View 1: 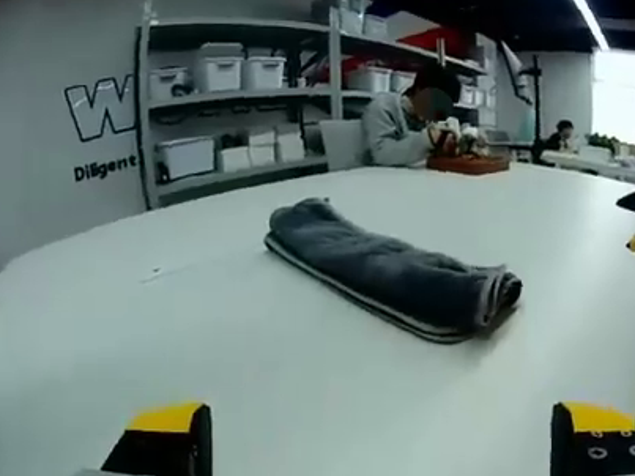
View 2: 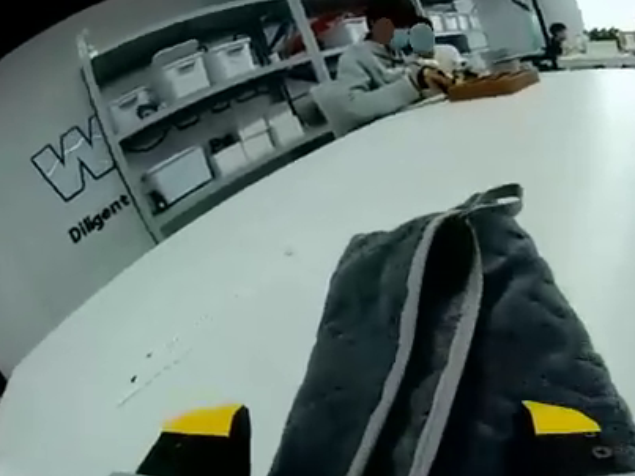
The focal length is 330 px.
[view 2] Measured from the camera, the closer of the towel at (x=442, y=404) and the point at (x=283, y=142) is the towel at (x=442, y=404).
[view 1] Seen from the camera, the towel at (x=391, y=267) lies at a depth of 0.33 metres.
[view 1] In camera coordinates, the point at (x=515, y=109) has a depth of 4.77 metres.
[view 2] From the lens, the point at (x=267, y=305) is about 0.31 metres away.
